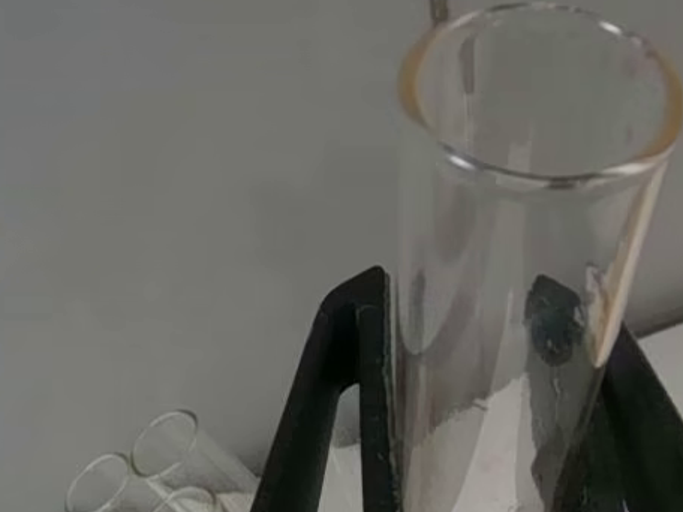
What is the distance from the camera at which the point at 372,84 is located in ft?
0.95

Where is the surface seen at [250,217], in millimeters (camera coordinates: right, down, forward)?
(-29, -12, 312)

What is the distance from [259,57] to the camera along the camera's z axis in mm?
274

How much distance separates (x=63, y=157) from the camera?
10.86 inches

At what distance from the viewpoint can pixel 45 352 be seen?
1.063ft

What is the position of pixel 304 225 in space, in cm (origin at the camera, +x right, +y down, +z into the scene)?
(-1.2, -1.0, 32.2)

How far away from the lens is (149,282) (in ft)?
1.04

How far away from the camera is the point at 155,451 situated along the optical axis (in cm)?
37.8

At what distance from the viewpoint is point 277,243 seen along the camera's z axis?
1.060 ft

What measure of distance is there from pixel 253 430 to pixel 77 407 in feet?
0.24

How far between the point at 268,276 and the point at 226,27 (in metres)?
0.10

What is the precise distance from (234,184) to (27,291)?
0.07m

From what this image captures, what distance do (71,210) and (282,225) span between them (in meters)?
0.07

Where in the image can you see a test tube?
(514,313)

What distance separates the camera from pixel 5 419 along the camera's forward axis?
1.117ft
